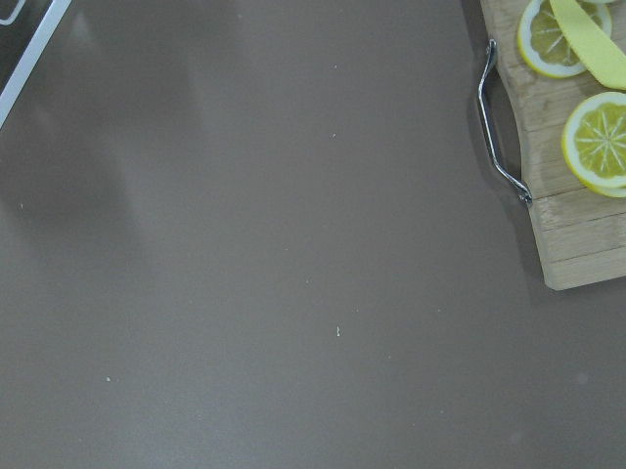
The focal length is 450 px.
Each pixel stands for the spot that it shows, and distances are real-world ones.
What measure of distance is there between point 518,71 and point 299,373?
259 millimetres

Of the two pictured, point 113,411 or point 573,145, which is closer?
point 573,145

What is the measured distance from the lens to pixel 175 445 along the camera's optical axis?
354 mm

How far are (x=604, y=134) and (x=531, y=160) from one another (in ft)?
0.142

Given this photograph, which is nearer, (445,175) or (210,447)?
(445,175)

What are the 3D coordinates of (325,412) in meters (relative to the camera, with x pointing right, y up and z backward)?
(0.009, -0.132, -0.342)

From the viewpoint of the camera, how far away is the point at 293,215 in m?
0.333

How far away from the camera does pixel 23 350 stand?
1.177ft

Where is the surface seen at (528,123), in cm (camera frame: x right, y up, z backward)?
(14.1, 7.5, -29.8)

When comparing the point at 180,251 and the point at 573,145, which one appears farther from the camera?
the point at 180,251

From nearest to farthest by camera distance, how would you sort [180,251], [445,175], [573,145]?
[573,145], [445,175], [180,251]

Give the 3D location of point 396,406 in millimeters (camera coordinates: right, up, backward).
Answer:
(61, -126, -337)

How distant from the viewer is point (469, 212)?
322 millimetres

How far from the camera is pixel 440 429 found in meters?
0.335

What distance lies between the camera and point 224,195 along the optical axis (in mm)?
336

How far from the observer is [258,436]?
347mm

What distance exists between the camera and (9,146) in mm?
348

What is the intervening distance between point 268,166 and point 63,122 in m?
0.161

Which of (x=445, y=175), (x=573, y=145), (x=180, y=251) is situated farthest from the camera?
(x=180, y=251)

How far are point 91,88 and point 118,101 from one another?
2.3 centimetres

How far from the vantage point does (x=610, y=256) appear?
0.299 m

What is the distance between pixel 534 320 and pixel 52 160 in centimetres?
37.6

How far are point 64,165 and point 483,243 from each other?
0.316m
